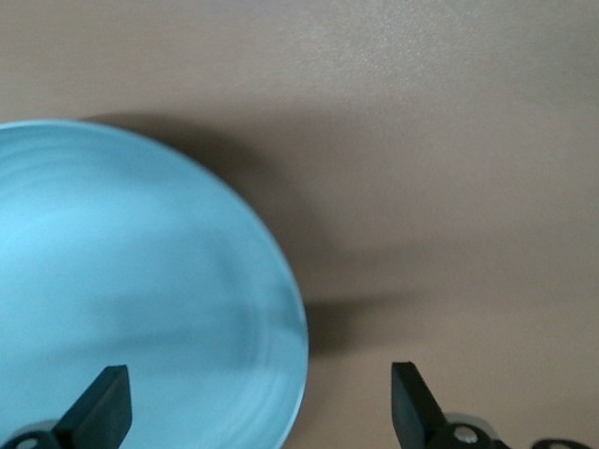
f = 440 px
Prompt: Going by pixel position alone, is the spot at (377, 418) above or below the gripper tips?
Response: below

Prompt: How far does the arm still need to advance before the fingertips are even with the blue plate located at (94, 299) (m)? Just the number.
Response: 0.045

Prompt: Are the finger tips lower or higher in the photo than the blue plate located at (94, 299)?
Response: lower

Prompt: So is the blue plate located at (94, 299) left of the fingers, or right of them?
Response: left

